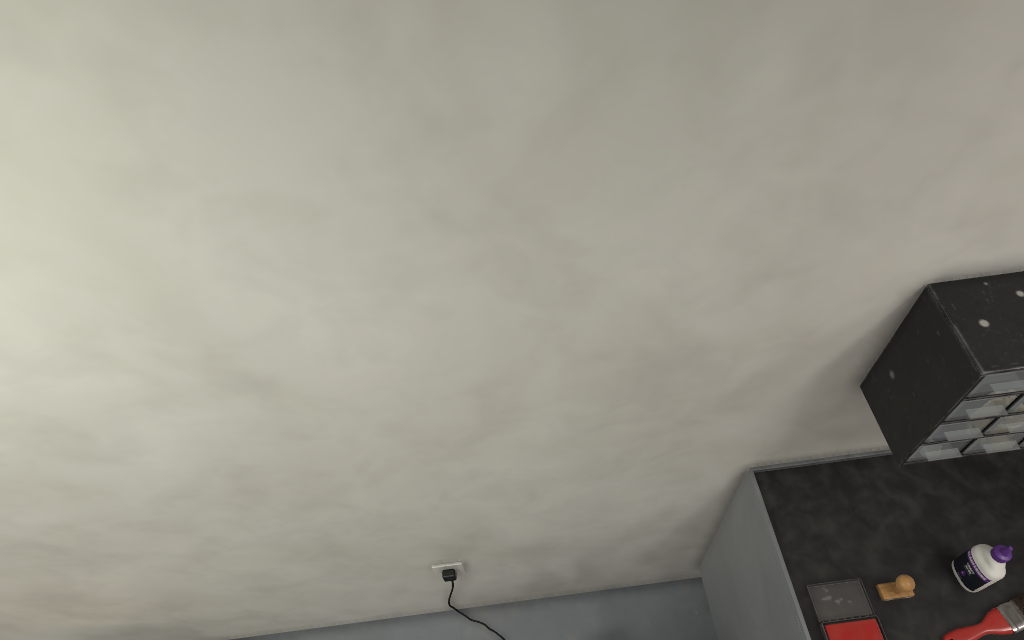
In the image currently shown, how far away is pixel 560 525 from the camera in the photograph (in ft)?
5.485

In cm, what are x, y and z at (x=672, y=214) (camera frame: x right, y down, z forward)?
(19.8, -13.0, 82.8)

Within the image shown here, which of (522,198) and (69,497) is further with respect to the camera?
(69,497)

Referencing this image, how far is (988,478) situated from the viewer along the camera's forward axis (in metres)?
1.452

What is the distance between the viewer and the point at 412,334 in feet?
3.179

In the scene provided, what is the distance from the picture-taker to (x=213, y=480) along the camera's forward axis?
1272mm

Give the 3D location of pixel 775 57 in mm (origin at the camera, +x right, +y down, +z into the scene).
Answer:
(262, -261, 666)

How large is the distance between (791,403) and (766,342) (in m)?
0.249

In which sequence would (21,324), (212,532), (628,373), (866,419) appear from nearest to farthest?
(21,324) → (628,373) → (866,419) → (212,532)

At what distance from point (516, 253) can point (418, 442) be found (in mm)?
525

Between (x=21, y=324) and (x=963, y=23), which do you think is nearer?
(x=963, y=23)

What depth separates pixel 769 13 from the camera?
627mm

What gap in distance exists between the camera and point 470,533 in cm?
164.9

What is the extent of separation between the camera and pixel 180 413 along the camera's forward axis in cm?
107.2

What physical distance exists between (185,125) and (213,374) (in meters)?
0.452

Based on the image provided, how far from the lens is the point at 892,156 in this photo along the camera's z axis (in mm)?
789

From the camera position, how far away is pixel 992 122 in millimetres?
764

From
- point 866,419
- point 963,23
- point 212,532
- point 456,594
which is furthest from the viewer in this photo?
point 456,594

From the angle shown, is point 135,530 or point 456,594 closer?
point 135,530

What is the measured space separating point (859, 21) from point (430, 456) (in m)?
0.979

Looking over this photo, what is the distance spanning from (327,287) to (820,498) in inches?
45.78

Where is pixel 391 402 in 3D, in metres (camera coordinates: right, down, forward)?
(-0.200, 0.137, 1.114)

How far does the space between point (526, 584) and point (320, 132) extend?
1.721 meters
